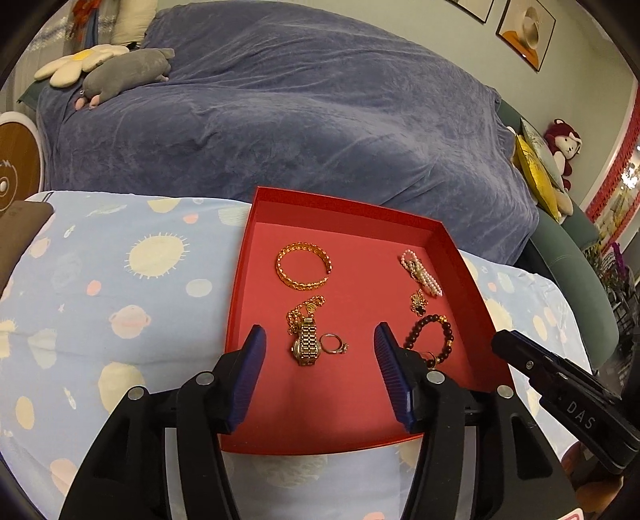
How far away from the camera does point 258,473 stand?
12.2 cm

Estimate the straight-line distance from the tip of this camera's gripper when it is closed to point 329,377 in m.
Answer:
0.076

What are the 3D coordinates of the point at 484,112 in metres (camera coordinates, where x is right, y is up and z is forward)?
(0.926, 0.889, 0.970)

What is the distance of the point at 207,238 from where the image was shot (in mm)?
242

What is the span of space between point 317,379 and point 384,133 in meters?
0.750

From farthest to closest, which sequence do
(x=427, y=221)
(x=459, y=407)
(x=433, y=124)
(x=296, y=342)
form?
(x=433, y=124) → (x=427, y=221) → (x=296, y=342) → (x=459, y=407)

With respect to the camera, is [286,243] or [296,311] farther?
[286,243]

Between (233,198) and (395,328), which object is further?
(233,198)

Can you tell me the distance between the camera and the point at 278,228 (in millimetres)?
280

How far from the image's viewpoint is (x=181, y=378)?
0.149 m

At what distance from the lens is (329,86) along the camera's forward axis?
31.15 inches

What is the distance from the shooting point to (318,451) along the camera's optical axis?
0.142 metres

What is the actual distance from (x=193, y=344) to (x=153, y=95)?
860mm

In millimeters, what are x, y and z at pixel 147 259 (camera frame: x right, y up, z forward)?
(-173, 9, 202)

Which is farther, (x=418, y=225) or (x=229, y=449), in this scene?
(x=418, y=225)

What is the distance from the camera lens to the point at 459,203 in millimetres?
750

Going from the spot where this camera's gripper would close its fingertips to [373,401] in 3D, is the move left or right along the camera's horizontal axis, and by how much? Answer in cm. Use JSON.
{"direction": "right", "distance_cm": 4.3}

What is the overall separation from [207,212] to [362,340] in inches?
8.72

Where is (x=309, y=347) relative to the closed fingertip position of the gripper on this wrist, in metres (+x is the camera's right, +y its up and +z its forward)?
(-0.009, -0.025, 0.052)

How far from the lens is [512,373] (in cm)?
22.7

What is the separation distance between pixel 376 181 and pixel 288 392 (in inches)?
25.74

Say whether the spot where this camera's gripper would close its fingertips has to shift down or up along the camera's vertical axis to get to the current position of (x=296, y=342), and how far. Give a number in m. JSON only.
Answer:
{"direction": "down", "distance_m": 0.022}

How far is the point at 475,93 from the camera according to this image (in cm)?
94.6

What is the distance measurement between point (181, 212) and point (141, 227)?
0.053 meters

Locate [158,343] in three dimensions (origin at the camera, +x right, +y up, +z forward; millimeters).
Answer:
(-129, -59, 159)

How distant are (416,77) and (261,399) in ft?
4.320

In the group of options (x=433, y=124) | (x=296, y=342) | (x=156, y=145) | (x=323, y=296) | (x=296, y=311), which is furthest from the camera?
(x=433, y=124)
